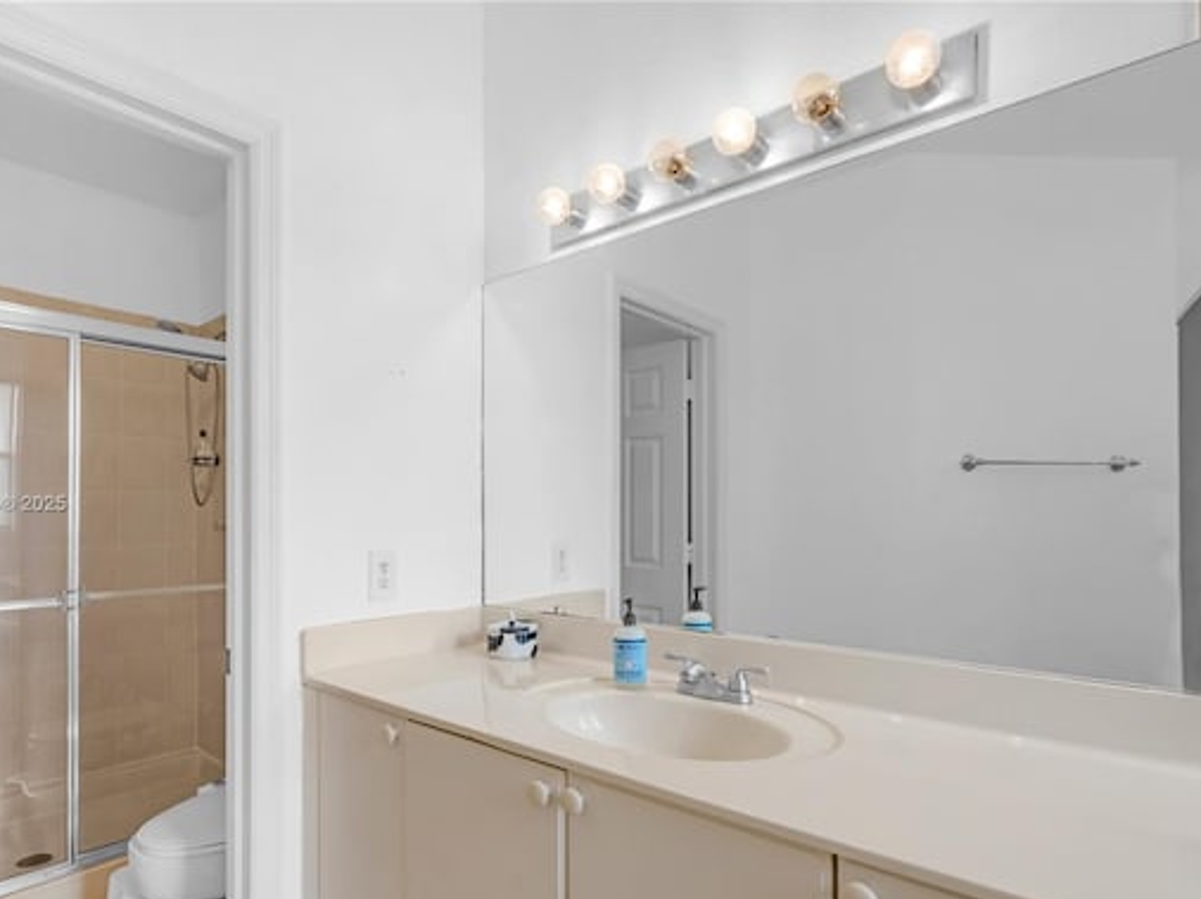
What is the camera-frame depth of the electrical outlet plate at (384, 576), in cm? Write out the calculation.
Edges: (382, 550), (382, 602)
Real size parallel to the image plane: about 12.1 cm
Apparent size = 602 - 550 = 52 px
Focal length: about 730 px
Depth = focal length * real size / apparent size = 730 * 12.1 / 52 = 169.9 cm
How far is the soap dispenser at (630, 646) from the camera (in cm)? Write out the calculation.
Edges: (630, 598), (629, 685)
Real size parallel to the image plane: about 18.0 cm
Apparent size = sqrt((630 - 629)^2 + (685 - 598)^2) = 87 px
Depth = focal length * real size / apparent size = 730 * 18.0 / 87 = 151.0 cm
